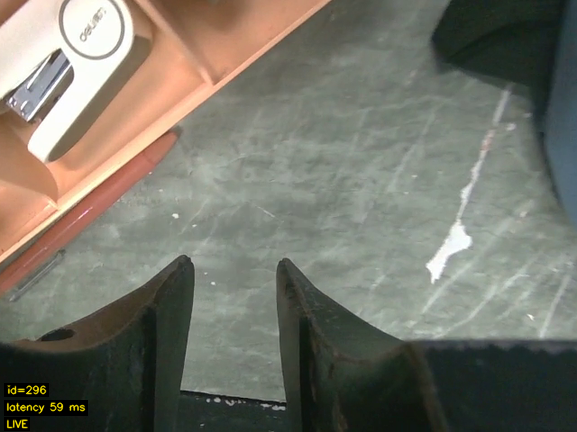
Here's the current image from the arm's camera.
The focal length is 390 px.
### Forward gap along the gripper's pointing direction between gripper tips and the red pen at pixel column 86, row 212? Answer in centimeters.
4.3 cm.

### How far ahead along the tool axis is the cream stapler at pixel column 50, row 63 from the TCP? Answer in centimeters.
3.9 cm.

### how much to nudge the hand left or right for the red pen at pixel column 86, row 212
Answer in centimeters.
7.6 cm to the left.

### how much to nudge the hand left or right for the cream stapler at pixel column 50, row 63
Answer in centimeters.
6.1 cm to the left.

